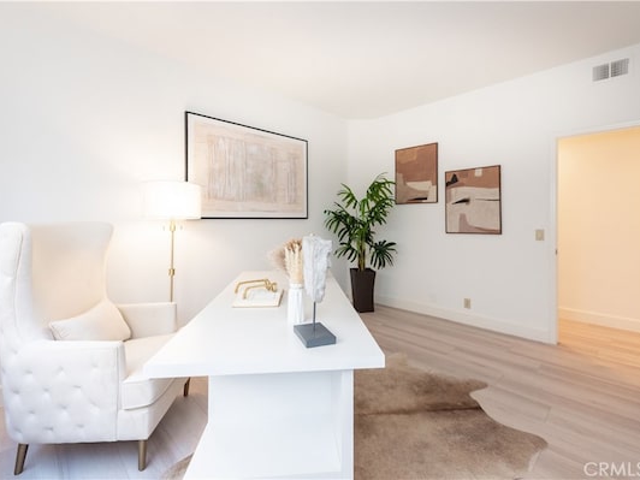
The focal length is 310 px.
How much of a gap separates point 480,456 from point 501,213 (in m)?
2.46

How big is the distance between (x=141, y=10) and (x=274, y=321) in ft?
7.64

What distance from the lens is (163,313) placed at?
2.03 m

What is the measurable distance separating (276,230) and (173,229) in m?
1.25

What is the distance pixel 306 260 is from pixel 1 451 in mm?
1936

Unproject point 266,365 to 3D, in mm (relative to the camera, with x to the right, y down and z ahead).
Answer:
(-154, 362, 901)

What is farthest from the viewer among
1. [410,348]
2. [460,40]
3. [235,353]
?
[410,348]

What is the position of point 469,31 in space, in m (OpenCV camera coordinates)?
(1.13, -1.56, 2.33)

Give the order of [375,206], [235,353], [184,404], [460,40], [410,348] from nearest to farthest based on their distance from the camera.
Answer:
[235,353], [184,404], [460,40], [410,348], [375,206]

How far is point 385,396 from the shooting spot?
6.75 ft

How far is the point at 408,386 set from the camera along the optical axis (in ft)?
7.15

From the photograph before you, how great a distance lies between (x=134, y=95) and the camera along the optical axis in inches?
101

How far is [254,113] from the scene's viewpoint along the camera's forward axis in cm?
337

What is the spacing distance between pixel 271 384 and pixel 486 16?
2.68 meters

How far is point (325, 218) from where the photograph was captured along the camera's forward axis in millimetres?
4199

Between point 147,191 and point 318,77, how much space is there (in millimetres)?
1952

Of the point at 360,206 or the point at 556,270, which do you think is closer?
the point at 556,270

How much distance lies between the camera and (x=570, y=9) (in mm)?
2084

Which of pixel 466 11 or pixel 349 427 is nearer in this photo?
pixel 349 427

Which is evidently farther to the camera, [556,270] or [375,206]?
[375,206]

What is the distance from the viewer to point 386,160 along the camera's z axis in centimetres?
426

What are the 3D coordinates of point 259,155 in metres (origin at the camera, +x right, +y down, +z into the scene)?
(-0.66, -0.92, 3.40)

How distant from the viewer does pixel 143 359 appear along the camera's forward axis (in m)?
1.61
